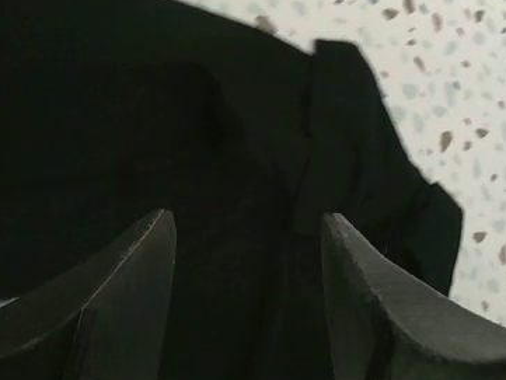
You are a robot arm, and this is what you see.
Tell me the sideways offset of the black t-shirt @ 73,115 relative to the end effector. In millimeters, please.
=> left: 119
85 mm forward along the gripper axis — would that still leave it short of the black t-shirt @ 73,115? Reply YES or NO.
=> YES.
